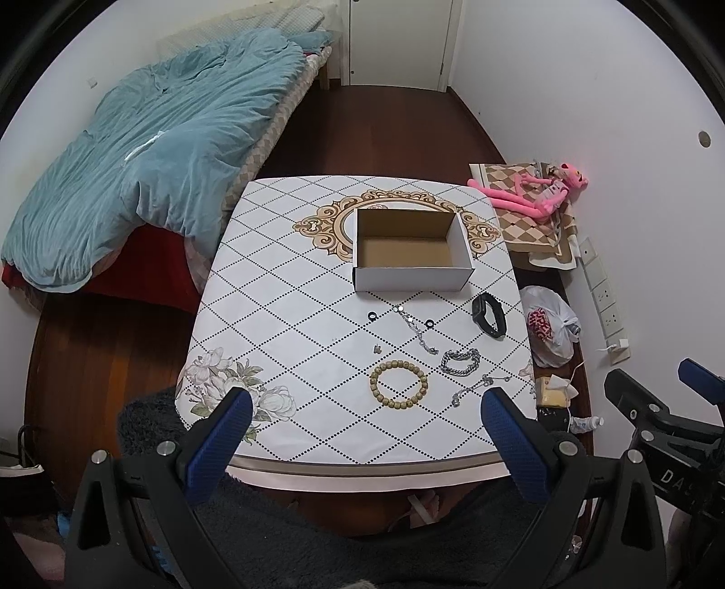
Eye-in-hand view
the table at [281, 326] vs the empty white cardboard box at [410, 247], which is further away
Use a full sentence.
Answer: Between the table at [281, 326] and the empty white cardboard box at [410, 247], the more distant from the lens is the empty white cardboard box.
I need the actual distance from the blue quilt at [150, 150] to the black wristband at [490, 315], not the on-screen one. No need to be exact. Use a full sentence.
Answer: A straight line from the blue quilt at [150, 150] to the black wristband at [490, 315] would be 754 millimeters long.
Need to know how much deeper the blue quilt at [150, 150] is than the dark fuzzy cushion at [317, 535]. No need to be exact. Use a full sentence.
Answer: The depth of the blue quilt at [150, 150] minus the depth of the dark fuzzy cushion at [317, 535] comes out to 118 millimeters.
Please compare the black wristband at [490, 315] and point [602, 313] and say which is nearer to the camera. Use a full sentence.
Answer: Between the black wristband at [490, 315] and point [602, 313], the one closer to the camera is the black wristband at [490, 315].
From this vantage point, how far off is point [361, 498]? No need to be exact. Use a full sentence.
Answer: Point [361, 498] is at a depth of 664 millimeters.
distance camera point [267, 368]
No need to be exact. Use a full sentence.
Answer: The camera sees point [267, 368] at a depth of 391 millimeters.
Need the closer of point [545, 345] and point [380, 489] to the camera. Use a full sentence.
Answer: Checking point [545, 345] against point [380, 489], the one with less depth is point [380, 489].
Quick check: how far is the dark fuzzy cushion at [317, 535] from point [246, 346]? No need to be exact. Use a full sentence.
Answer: The distance of the dark fuzzy cushion at [317, 535] from point [246, 346] is about 297 millimeters.
